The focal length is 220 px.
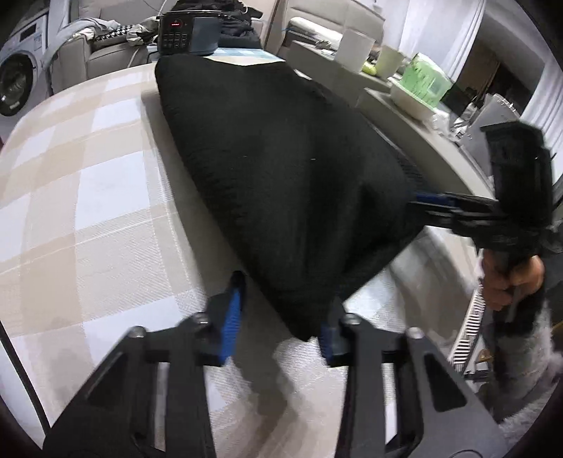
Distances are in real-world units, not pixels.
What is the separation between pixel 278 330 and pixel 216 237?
8.1 cm

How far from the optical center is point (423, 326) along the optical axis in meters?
0.160

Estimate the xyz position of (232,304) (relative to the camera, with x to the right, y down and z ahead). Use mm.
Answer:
(-20, 36, 91)

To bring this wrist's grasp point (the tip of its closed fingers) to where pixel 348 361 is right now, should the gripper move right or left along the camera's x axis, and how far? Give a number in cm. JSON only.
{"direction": "right", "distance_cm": 2.7}

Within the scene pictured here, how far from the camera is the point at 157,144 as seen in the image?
7.59 inches

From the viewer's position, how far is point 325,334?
7.7 centimetres

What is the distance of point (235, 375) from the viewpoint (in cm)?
11.1

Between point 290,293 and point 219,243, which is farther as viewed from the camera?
point 219,243

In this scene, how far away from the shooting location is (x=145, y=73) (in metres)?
0.318

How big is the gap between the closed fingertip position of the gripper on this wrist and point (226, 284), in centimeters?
3.5

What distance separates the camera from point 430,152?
11.27 inches

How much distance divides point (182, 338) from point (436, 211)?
0.214 m

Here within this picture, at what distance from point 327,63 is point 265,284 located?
0.700 m

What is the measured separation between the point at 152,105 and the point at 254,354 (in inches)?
12.62

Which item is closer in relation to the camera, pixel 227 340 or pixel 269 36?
pixel 227 340

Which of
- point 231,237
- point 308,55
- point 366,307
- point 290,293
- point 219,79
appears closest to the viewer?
point 290,293

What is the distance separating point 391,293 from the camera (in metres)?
0.174

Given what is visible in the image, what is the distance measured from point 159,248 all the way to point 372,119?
1.365 feet

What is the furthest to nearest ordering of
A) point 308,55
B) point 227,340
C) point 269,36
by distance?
1. point 269,36
2. point 308,55
3. point 227,340

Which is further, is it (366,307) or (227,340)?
(366,307)

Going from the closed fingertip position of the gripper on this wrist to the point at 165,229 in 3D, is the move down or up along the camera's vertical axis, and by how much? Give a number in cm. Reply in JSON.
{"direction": "up", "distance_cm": 3.0}

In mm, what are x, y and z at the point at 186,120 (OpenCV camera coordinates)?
(-83, -95, 173)

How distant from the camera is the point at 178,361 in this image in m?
0.053

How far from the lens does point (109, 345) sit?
3.55 inches

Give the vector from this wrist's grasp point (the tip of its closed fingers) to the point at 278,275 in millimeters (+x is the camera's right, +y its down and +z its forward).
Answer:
(2, -7, -19)

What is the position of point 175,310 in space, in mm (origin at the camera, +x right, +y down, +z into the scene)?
(-65, 56, 120)

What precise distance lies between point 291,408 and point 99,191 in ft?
0.774
